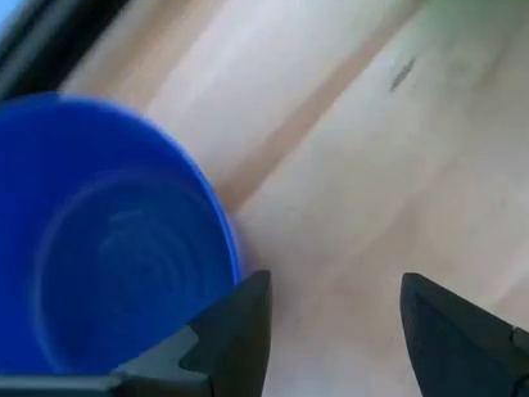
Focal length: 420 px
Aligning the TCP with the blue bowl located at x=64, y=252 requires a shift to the left.
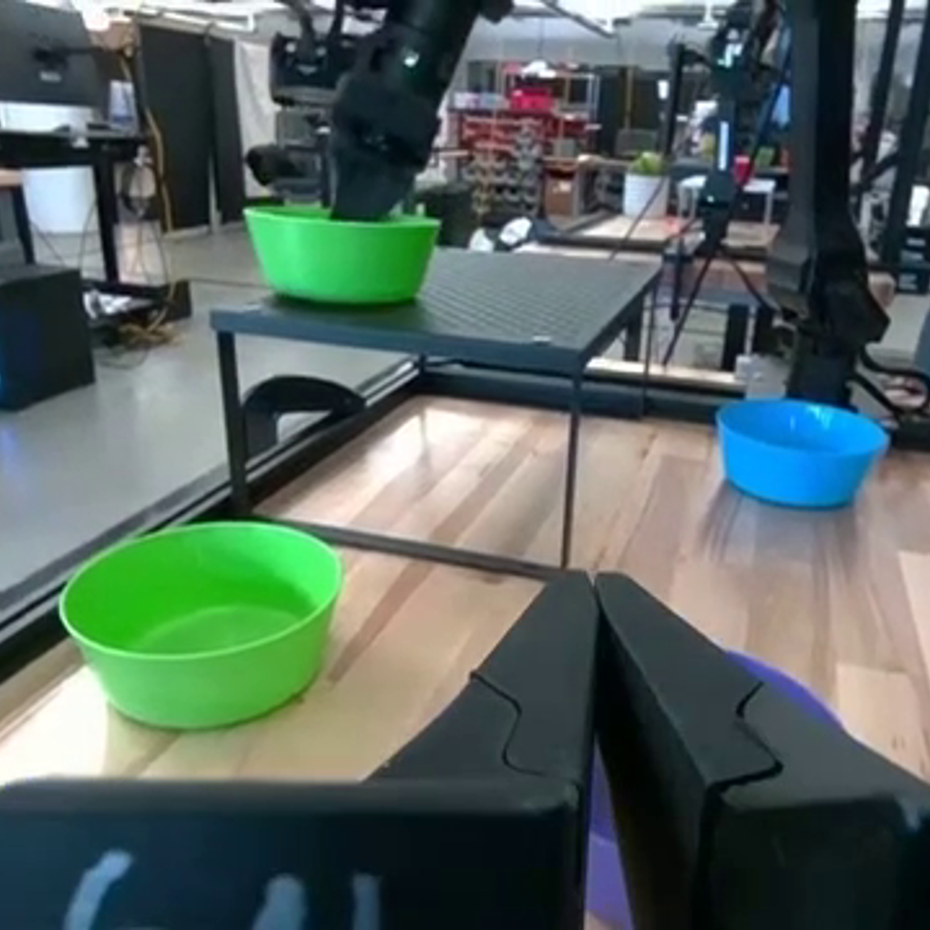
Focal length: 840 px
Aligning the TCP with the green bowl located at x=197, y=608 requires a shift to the left.
